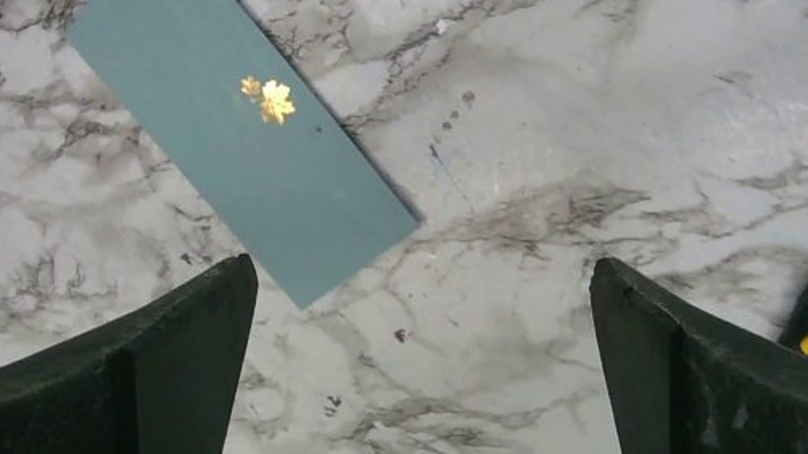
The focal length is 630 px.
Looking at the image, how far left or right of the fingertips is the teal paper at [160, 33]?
15.6cm to the left
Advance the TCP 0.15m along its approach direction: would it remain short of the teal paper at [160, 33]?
yep
